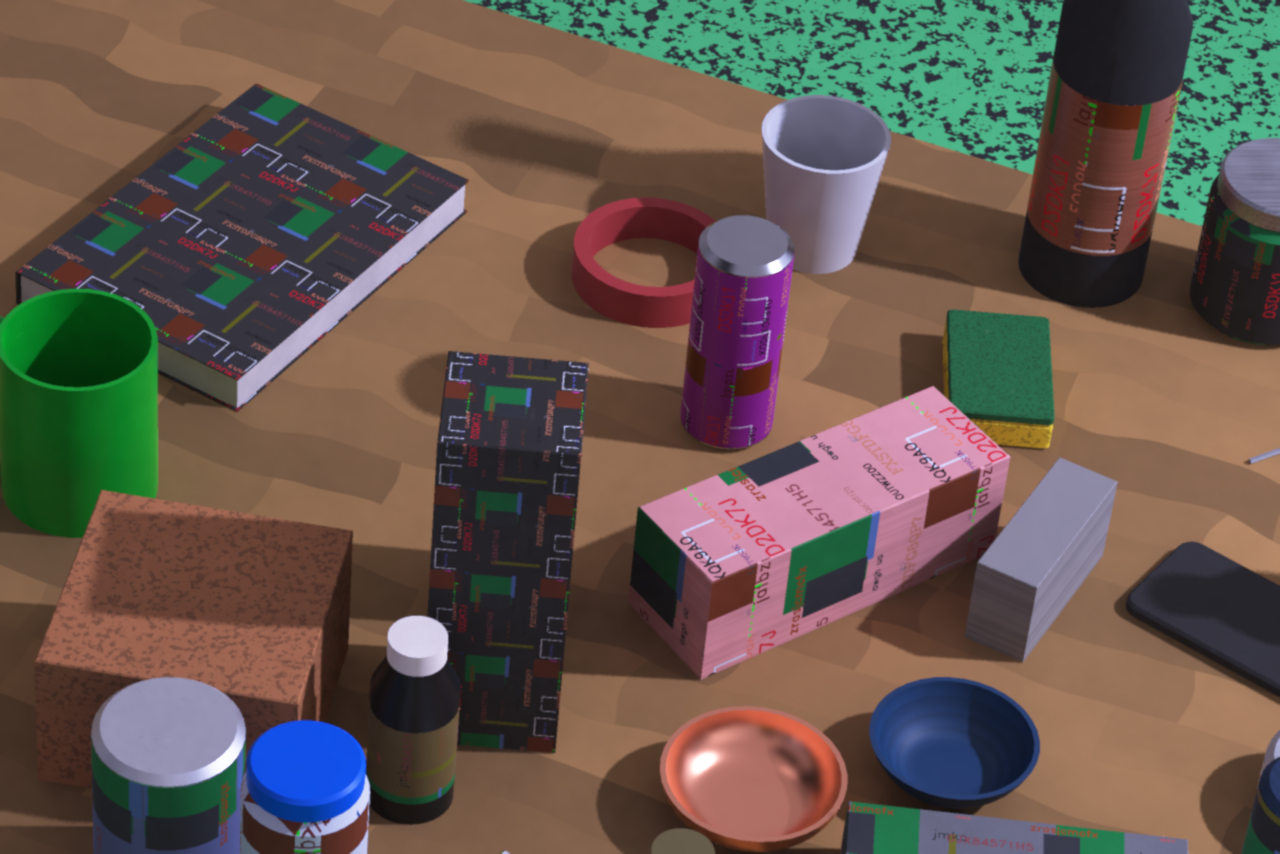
The depth of the cup at (822, 176) is 239 centimeters.
From the look of it, the bowl at (753, 778) is 213 centimeters from the camera.
From the look of it, the block at (1040, 559) is 219 centimeters from the camera.
The depth at pixel (243, 557) is 211 centimeters.
Looking through the camera, the can at (736, 332) is about 227 centimeters away.
Comparing pixel (1252, 279) with pixel (558, 441), the nearer to the camera is pixel (558, 441).
Looking through the camera, pixel (714, 596) is about 215 centimeters away.
